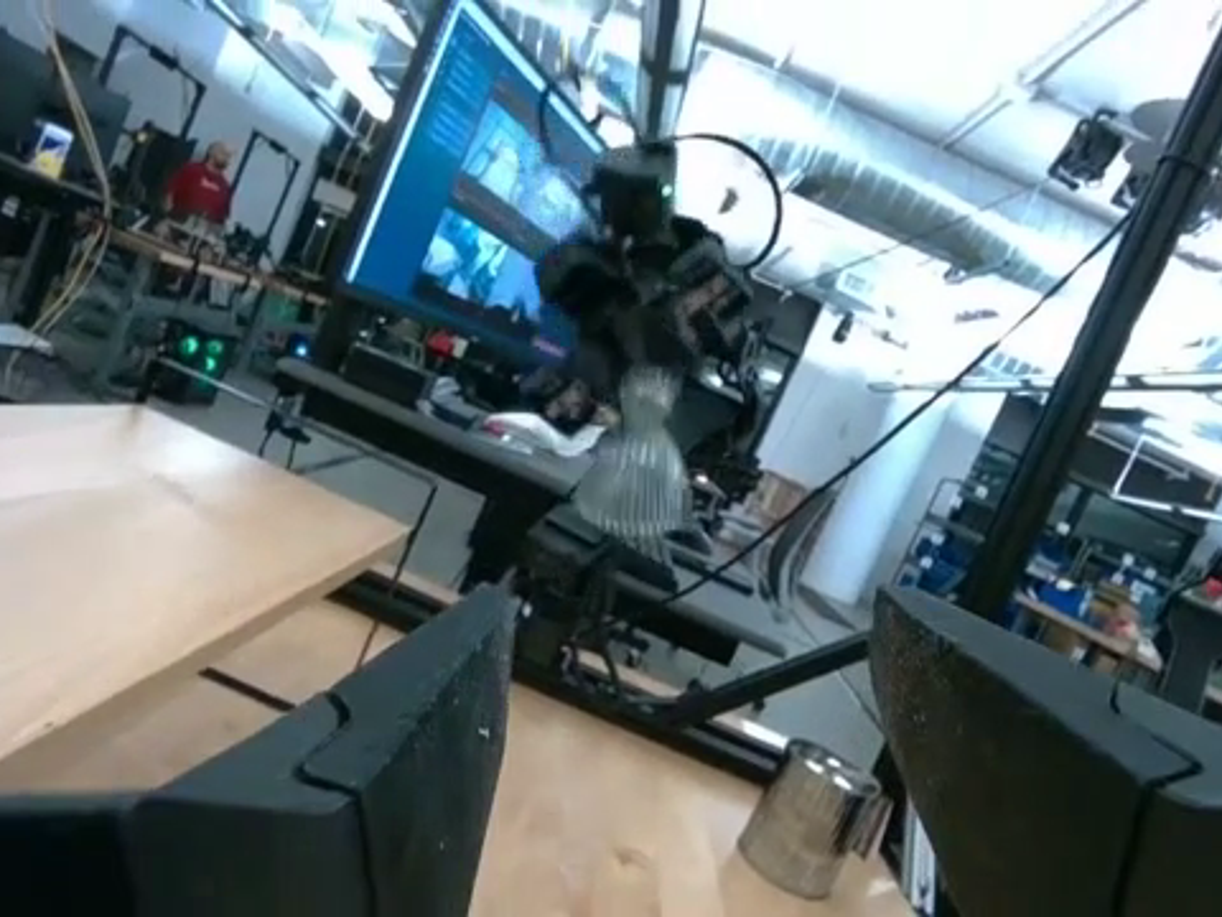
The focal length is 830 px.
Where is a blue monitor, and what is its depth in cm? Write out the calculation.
Position in the image: (467, 202)
Edges: (445, 324), (539, 71)
Apparent span = sqrt((539 - 445)^2 + (324 - 71)^2) = 270 px
Physical span ≈ 40.1 cm
Depth = focal length * physical span / apparent span = 830 * 40.1 / 270 = 123.3 cm
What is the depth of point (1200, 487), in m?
4.846
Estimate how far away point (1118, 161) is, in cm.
357.5
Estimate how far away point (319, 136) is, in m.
4.571
